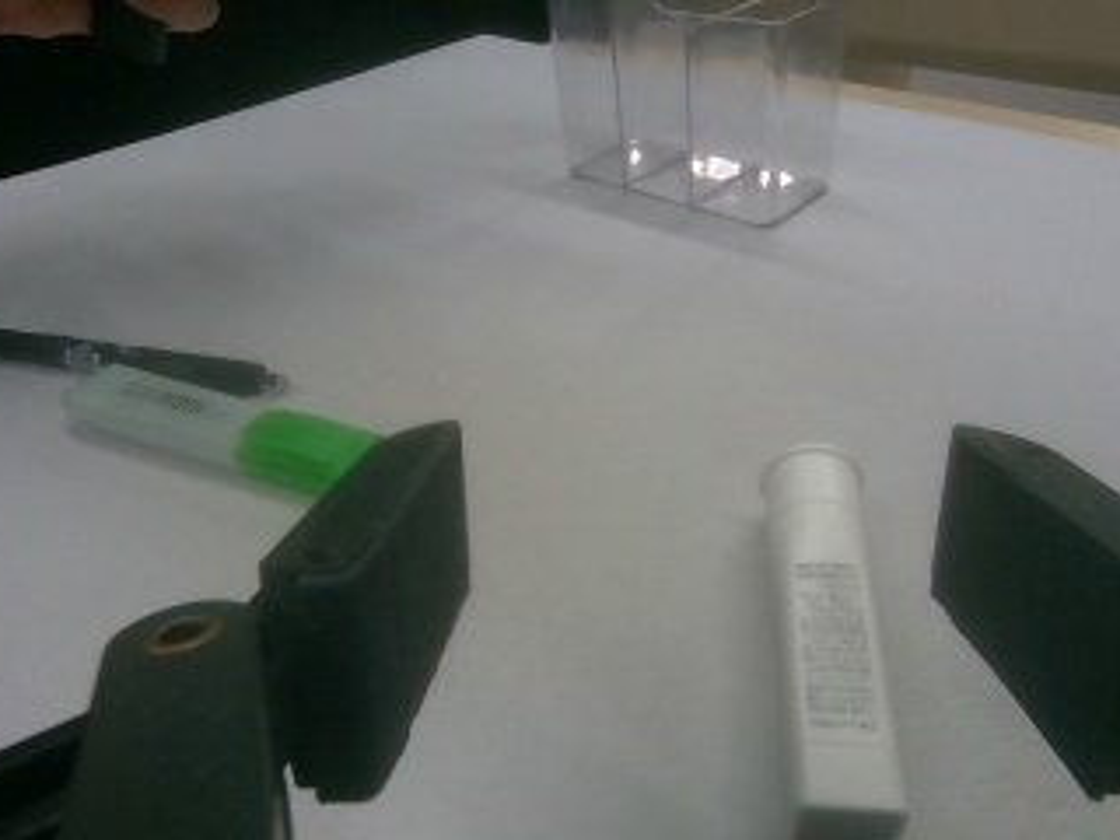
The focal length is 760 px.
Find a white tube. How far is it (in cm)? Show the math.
Position in the image: (834, 631)
Opposite edges: (785, 650), (875, 641)
Size in pixels = √((875 - 785)² + (650 - 641)²) = 90 px
Actual size ≈ 1.8 cm
Distance from the camera = focal length · actual size / size in pixels = 760 · 1.8 / 90 = 15.2 cm
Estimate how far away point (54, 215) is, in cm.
39.7
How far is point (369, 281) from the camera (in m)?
0.328
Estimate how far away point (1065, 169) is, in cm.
37.5
